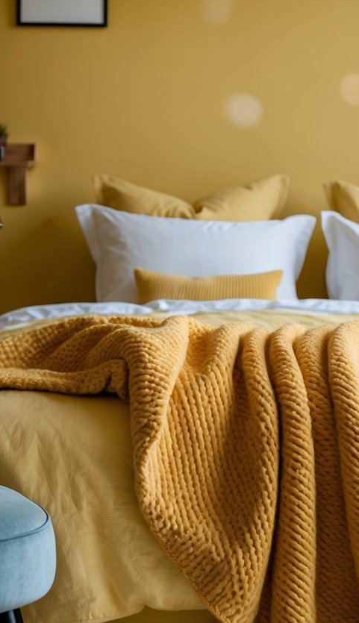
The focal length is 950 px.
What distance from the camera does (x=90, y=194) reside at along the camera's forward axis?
3831 mm

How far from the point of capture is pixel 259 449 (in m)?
1.58

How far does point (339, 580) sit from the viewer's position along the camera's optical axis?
1564 mm

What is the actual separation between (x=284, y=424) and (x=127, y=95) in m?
2.48

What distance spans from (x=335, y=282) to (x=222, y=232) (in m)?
0.46

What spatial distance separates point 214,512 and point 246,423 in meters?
0.17

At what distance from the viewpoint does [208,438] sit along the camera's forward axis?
1.62m

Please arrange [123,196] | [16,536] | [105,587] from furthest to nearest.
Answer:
[123,196] > [105,587] > [16,536]

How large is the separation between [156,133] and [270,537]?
100 inches

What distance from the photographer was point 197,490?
1.58m

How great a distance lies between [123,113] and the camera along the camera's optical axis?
382cm

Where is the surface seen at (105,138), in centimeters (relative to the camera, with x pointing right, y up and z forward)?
(-29, 69, 382)

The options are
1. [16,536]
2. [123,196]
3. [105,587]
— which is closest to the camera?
[16,536]

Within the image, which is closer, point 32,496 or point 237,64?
point 32,496

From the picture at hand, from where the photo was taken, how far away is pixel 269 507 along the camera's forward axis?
5.05ft

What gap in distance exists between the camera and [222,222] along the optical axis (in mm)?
3445

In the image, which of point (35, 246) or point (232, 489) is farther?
point (35, 246)

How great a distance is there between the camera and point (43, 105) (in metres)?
3.82

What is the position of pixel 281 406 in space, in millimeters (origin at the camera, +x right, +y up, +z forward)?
(175, -164, 1643)

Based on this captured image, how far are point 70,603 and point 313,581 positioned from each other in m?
0.40

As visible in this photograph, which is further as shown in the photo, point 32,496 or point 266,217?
point 266,217

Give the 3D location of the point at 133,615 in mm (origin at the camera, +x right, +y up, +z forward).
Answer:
(-78, -524, 1643)

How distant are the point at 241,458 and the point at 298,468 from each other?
4.0 inches
